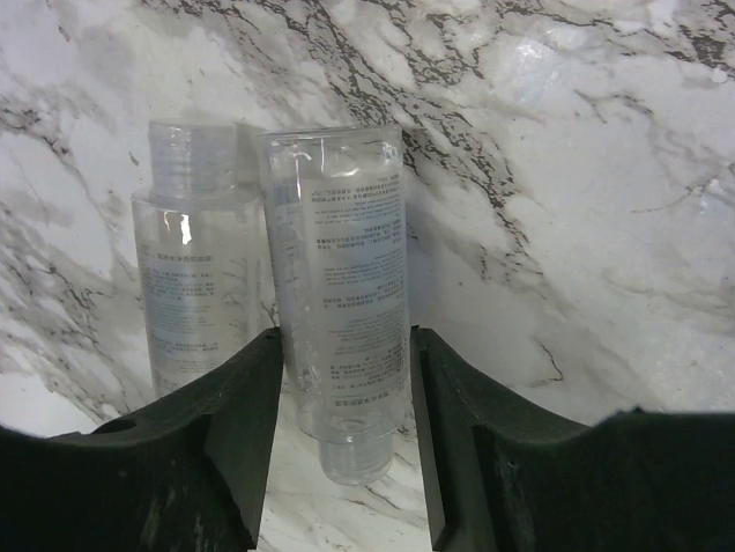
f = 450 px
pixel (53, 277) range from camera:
9.2 inches
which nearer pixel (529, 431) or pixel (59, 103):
pixel (529, 431)
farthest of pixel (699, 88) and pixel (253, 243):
pixel (253, 243)
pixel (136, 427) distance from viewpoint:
2.8 inches
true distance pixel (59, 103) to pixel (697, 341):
10.0 inches
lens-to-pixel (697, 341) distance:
5.1 inches
